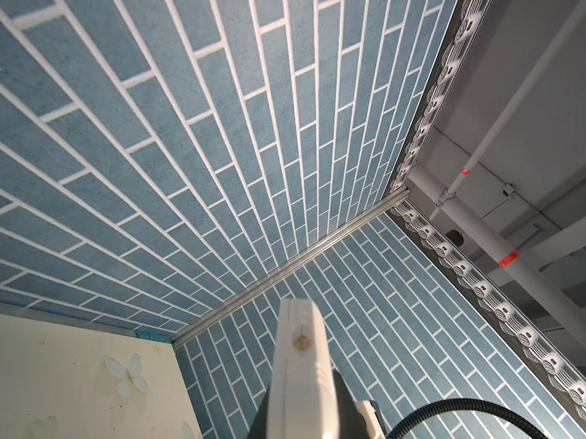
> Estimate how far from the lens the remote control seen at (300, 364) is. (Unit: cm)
I'd estimate 6.9 centimeters.
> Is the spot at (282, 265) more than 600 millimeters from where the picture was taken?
yes
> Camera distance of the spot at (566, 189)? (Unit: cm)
Depth: 205.7 centimeters.
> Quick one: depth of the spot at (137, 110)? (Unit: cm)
About 30.5 centimeters from the camera.
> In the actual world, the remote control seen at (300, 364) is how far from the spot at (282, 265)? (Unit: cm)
My estimate is 77.2 centimeters.
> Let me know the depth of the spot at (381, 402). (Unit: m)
Estimated at 0.631 meters.
